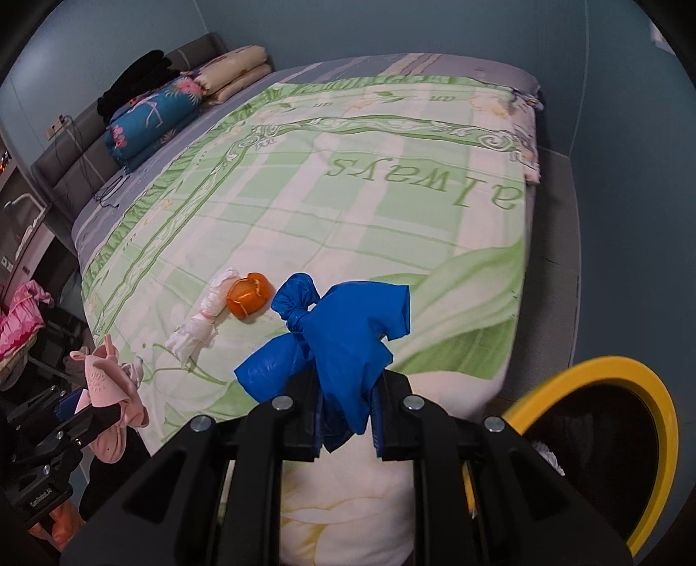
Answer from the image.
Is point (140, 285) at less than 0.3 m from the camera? No
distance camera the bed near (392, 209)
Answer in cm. 37.0 cm
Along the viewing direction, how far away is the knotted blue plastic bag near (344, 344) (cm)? 9.2 cm
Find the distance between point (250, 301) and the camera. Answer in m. 0.315 m
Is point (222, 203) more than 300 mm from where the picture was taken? Yes
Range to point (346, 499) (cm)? 18.8 cm
